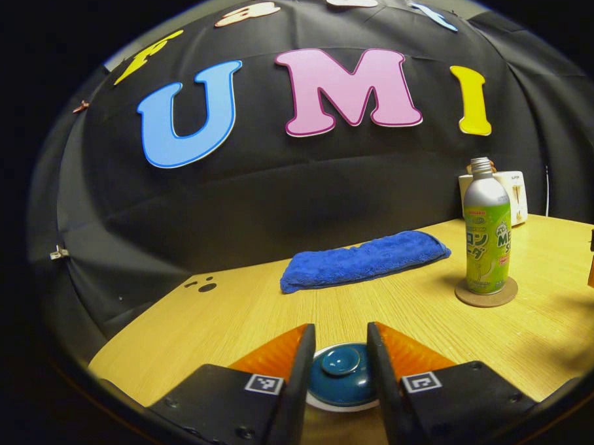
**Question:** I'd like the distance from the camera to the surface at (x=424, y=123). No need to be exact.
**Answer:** Maybe 0.44 m.

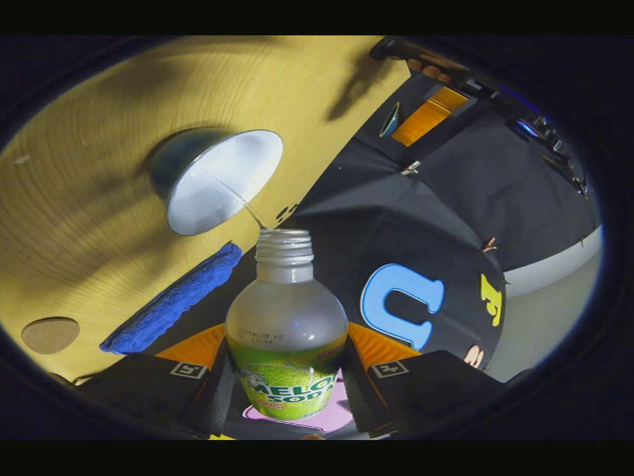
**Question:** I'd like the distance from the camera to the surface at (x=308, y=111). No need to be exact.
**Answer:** Maybe 0.20 m.

